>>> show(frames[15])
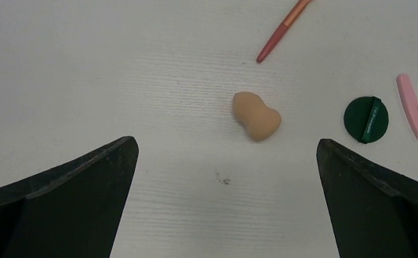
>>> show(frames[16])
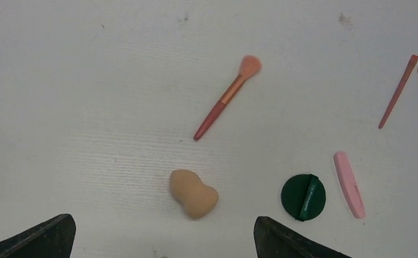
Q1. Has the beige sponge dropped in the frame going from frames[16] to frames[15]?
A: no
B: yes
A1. A

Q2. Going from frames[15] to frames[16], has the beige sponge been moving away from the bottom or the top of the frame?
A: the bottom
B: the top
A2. B

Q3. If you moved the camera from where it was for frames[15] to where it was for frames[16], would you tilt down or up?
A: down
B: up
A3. B

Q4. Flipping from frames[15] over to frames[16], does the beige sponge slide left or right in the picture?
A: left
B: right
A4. A

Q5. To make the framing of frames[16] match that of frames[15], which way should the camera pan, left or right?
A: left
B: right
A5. A

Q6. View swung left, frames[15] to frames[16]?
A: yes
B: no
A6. B

